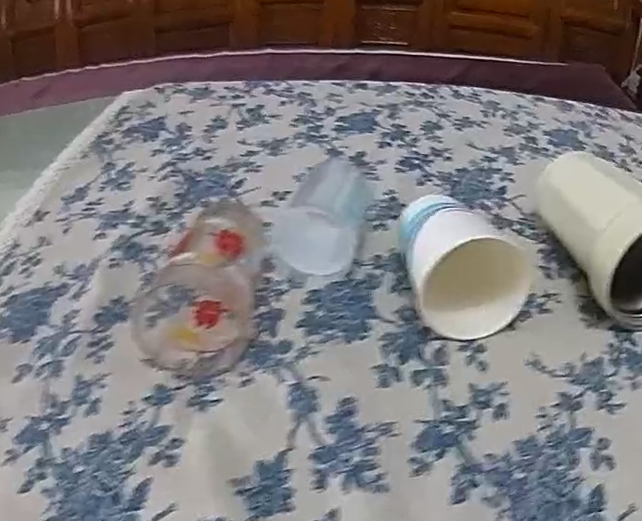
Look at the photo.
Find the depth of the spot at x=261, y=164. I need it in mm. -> around 537 mm
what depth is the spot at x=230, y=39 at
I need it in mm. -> around 1325 mm
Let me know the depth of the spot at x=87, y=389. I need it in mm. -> around 316 mm
